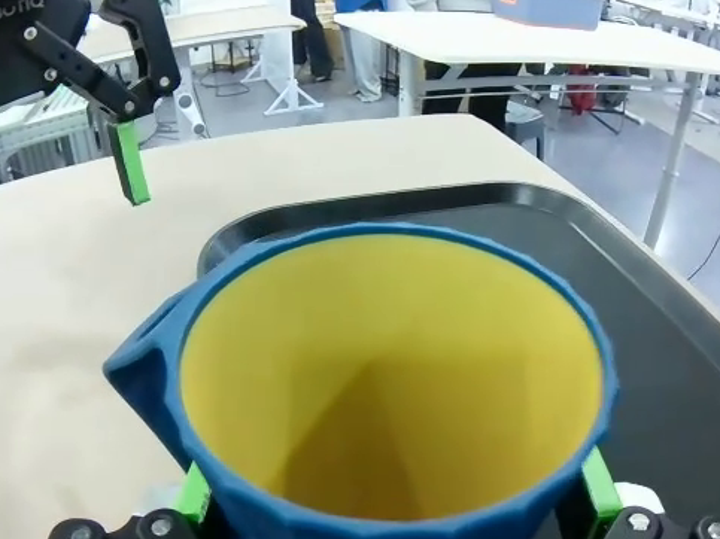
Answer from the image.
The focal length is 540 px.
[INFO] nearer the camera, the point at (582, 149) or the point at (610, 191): the point at (610, 191)
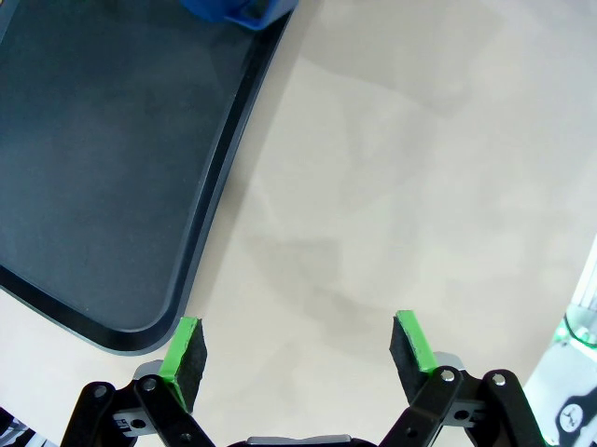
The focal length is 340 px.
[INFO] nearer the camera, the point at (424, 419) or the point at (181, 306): the point at (424, 419)
